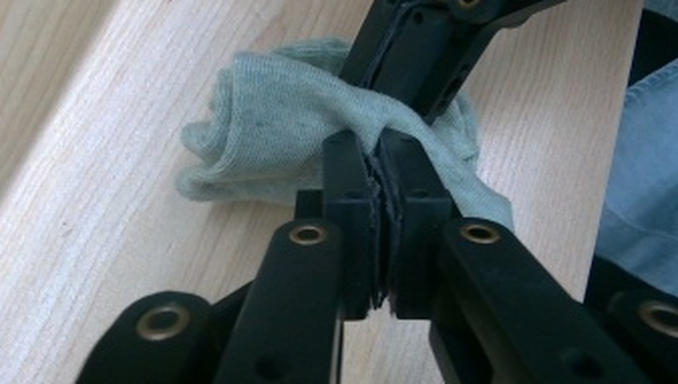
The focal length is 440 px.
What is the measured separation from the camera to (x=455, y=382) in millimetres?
73

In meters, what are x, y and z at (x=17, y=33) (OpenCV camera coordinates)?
(-0.104, -0.052, 0.138)

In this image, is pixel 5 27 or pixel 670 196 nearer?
pixel 5 27

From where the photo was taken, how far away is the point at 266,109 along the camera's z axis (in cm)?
9.2

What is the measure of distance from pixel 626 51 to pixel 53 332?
0.207m

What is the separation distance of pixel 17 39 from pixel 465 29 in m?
0.139

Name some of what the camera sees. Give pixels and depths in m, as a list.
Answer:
- pale green sock (298, 121): 0.094 m

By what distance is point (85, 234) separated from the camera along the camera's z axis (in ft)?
0.419

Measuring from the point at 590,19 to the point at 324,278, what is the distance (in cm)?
15.2

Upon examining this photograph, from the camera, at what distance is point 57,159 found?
13.1 cm

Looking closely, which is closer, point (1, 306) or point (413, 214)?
point (413, 214)

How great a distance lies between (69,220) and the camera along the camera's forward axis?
12.8 cm

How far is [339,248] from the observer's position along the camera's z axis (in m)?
0.069

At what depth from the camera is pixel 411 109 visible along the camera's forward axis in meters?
0.097

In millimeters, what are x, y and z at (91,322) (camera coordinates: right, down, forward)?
(-70, 37, 123)

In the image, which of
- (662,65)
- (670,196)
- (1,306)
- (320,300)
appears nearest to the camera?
(320,300)

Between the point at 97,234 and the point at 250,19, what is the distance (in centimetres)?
8.4

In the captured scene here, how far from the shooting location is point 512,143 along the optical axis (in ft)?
0.473
